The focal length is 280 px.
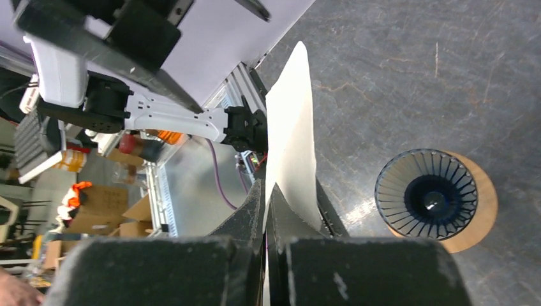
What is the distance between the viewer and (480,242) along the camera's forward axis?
390 millimetres

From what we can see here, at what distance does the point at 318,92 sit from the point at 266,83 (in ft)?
0.595

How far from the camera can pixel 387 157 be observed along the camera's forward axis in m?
0.504

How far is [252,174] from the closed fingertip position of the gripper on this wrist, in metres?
0.565

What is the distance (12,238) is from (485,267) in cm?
613.0

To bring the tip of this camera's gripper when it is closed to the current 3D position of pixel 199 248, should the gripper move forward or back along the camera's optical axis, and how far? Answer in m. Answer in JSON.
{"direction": "back", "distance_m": 0.116}

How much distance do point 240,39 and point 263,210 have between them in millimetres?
789

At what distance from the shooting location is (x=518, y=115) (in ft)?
1.302

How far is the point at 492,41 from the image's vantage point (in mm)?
440

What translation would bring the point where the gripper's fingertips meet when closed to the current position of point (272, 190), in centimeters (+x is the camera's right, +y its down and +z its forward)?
(0.3, -0.1, -2.4)

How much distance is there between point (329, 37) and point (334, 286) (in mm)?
711

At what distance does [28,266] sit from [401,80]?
171.60 inches

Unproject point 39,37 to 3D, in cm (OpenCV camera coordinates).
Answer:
(-14.8, -7.5, 17.6)

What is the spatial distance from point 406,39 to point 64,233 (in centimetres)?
337.1

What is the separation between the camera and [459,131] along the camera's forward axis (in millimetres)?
440

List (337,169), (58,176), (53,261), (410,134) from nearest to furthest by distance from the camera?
(410,134), (337,169), (53,261), (58,176)

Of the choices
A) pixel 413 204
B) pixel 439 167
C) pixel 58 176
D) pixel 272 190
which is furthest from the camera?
pixel 58 176

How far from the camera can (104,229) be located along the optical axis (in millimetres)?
2885

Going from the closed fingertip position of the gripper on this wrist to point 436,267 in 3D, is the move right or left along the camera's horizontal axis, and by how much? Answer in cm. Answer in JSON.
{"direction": "right", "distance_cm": 2.2}

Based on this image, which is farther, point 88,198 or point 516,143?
point 88,198

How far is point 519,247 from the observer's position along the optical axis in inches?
14.30

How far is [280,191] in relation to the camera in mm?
126

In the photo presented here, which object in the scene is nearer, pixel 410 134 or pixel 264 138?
pixel 410 134

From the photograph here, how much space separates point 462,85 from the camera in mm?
453

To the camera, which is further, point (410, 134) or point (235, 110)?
point (235, 110)

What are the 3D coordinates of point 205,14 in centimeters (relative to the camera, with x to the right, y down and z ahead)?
(-16.5, -35.8, 70.3)

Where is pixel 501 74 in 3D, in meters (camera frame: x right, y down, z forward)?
(0.359, -0.123, 0.422)
